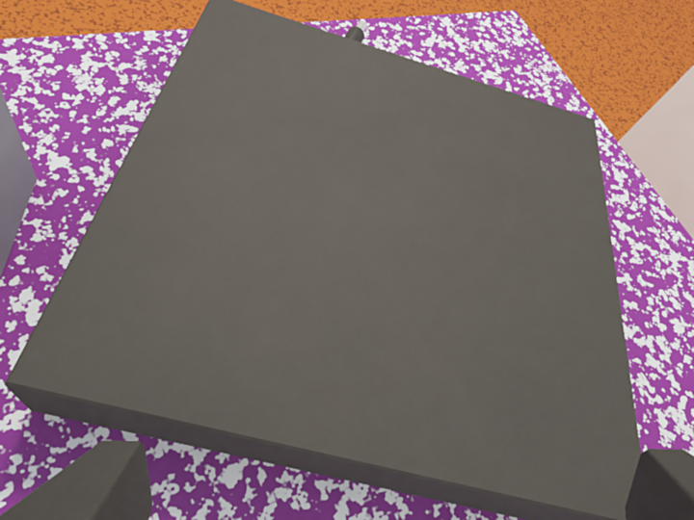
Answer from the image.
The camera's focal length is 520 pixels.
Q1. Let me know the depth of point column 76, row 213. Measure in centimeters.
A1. around 20.7 centimeters

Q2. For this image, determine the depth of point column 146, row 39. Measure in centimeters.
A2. around 26.4 centimeters

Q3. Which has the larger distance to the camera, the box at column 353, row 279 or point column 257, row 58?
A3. point column 257, row 58

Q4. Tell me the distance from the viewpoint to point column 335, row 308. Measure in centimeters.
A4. around 18.0 centimeters

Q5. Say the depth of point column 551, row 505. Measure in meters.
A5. around 0.165 meters

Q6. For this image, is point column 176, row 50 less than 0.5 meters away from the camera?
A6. yes

